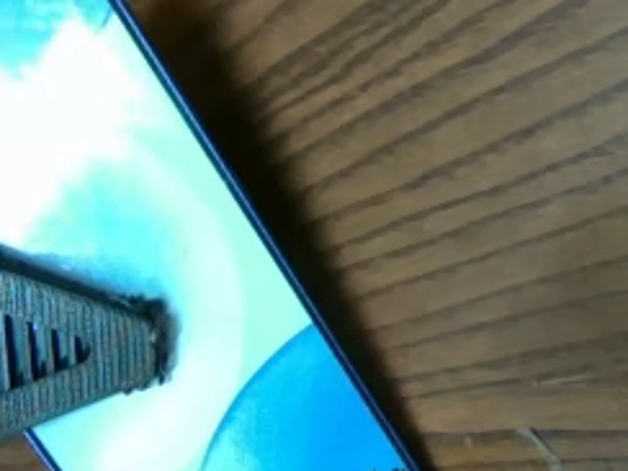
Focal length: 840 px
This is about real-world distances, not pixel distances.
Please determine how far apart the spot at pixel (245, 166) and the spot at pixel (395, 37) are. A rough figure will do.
6 cm
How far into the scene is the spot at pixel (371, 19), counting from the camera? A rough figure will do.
20 cm
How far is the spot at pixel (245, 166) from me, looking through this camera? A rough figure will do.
23 cm
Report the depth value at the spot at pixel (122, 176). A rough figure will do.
21 cm
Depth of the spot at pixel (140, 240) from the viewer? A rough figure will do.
21 cm
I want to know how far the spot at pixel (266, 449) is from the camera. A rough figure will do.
21 cm
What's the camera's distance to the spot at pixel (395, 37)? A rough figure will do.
20 cm
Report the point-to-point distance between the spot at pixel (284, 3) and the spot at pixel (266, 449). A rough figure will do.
11 cm
